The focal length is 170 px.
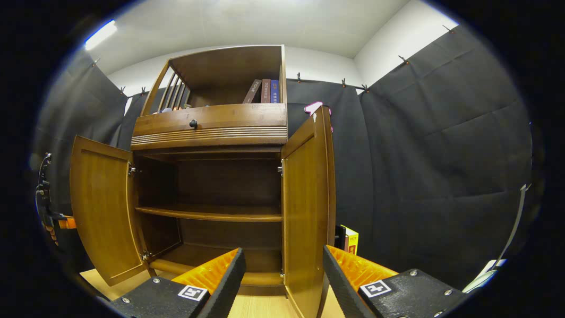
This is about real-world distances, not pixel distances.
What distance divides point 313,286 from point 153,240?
26.55 inches

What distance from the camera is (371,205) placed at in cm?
102.7

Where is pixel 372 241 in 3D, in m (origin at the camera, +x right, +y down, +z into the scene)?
(0.656, 0.660, 0.963)

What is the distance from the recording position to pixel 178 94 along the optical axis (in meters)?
0.774

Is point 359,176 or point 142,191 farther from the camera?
point 359,176

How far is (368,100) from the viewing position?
121.3 centimetres

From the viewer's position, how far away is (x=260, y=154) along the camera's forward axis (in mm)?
607

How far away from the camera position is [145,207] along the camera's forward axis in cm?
44.6

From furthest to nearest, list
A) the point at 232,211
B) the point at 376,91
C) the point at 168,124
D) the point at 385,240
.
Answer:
the point at 376,91, the point at 385,240, the point at 232,211, the point at 168,124

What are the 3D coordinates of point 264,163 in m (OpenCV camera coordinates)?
(-0.089, 0.027, 0.843)

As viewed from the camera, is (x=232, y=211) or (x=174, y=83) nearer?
(x=232, y=211)

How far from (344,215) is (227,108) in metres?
0.990

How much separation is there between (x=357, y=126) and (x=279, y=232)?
3.256 feet

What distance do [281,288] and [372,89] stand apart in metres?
1.591

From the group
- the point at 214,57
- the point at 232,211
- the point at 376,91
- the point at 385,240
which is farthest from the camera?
the point at 376,91

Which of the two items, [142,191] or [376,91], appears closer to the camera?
[142,191]

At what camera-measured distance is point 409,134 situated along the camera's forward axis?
0.814 meters

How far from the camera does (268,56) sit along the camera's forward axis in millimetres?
716

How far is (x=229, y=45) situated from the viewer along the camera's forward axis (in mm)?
1956

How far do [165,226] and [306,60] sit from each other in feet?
8.636

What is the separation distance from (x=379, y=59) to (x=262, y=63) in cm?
183.2

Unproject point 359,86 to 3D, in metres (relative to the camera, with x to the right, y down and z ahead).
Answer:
(0.688, -0.750, 1.295)

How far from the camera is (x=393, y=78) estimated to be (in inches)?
35.48
